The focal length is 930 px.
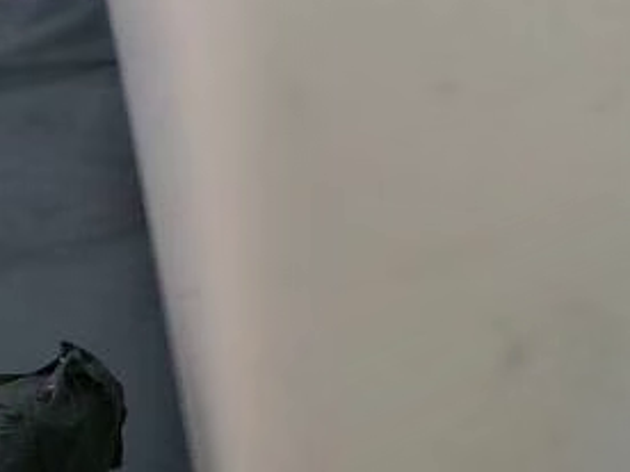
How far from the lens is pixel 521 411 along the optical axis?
2.26 inches

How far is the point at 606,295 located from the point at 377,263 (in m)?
0.014

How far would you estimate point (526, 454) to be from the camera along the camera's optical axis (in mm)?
59

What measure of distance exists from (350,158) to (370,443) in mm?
18

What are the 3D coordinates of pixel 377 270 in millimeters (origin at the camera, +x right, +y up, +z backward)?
(4, -2, -57)

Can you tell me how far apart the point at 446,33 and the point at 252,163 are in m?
0.014

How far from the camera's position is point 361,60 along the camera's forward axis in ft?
0.170

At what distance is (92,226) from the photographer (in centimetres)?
32.7

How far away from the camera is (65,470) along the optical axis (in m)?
0.085

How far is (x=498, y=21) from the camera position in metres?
0.051

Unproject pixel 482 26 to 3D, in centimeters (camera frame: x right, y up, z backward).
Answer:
(0.9, 1.1, -5.1)

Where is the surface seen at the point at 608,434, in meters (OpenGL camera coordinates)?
(0.019, -0.013, -0.059)

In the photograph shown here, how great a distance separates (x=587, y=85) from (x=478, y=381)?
0.061 ft

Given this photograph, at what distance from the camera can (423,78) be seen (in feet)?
0.171

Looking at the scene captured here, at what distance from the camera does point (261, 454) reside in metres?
0.060

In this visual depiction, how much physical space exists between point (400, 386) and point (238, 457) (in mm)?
13

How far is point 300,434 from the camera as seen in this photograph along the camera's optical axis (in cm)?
5.9
